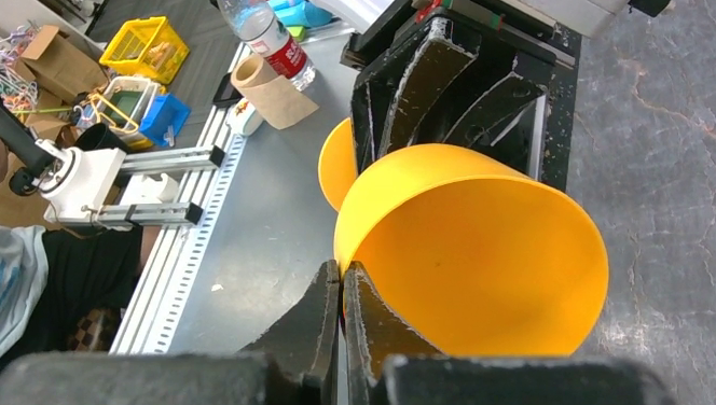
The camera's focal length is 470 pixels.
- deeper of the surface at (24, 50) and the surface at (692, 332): The surface at (24, 50).
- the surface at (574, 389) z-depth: 33 millimeters.
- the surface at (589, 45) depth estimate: 564 millimeters.
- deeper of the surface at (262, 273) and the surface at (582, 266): The surface at (262, 273).
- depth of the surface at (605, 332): 414 millimeters.
